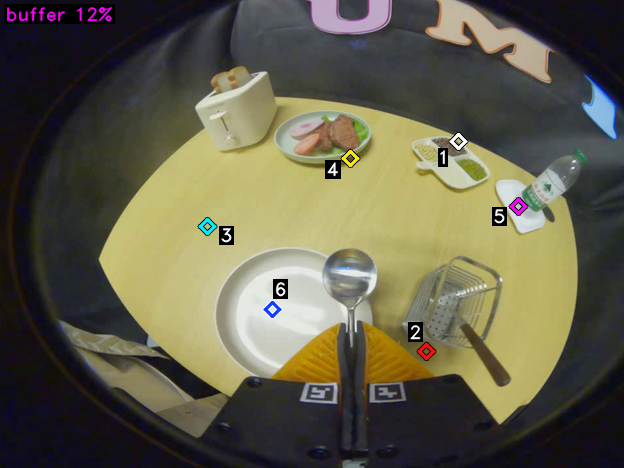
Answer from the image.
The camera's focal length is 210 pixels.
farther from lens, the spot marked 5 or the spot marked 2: the spot marked 5
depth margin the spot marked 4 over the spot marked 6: 4.8 in
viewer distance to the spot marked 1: 14.7 in
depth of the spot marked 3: 14.1 in
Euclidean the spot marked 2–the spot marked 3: 16.5 in
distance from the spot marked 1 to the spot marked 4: 11.0 in
